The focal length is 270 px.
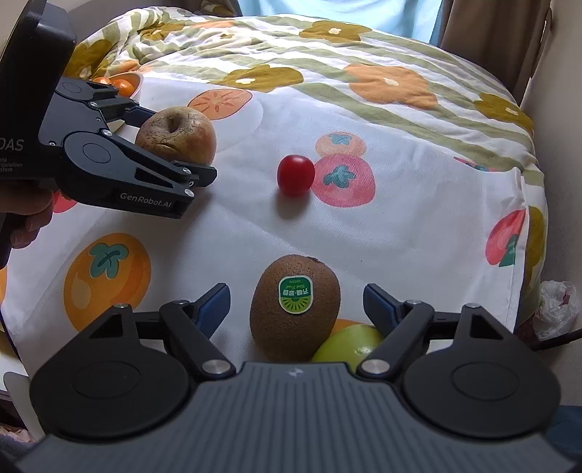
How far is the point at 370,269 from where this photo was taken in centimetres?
18.4

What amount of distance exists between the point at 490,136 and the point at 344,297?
634mm

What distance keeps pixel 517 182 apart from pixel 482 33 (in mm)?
1181

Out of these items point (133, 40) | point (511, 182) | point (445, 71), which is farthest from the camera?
point (133, 40)

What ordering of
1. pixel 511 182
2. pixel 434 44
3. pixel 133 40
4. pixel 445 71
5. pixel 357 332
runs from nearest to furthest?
1. pixel 357 332
2. pixel 511 182
3. pixel 445 71
4. pixel 133 40
5. pixel 434 44

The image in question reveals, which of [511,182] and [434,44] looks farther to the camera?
[434,44]

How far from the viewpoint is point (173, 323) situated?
0.247 feet

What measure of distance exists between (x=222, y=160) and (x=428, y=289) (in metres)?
0.208

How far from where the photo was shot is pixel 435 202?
0.214 meters

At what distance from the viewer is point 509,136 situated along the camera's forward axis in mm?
507

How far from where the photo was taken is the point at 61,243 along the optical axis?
0.198 metres

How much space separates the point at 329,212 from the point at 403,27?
1.459 m

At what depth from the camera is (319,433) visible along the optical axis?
3.8 cm

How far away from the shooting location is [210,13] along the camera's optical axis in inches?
49.27

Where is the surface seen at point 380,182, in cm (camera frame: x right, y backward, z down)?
(7.5, -22.7, -3.7)

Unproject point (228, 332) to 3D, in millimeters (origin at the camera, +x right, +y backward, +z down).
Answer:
(-42, -162, 69)

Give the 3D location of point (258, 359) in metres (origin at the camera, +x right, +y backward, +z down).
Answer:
(-0.022, -0.152, 0.083)

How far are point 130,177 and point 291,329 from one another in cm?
11.5

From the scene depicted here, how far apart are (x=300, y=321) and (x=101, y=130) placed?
16.5cm

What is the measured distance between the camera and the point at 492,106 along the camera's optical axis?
2.033 feet

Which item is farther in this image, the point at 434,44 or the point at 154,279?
the point at 434,44

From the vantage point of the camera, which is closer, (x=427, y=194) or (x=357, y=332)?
(x=357, y=332)

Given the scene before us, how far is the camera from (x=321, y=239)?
0.198 m
